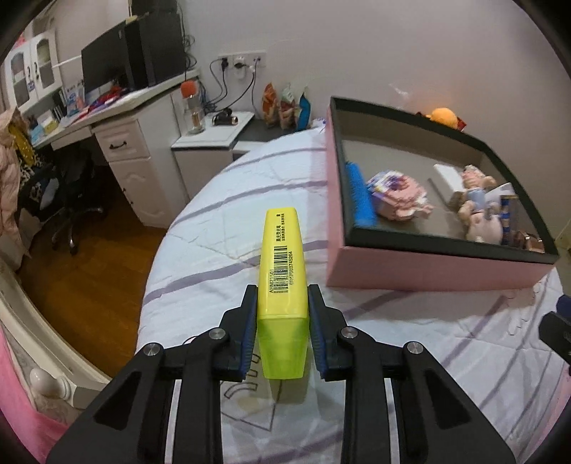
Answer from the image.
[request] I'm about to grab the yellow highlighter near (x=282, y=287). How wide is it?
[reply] 0.025m.
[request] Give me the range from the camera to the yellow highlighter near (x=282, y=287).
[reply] 0.109m.
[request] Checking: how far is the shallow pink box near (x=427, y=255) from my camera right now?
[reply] 0.105m.
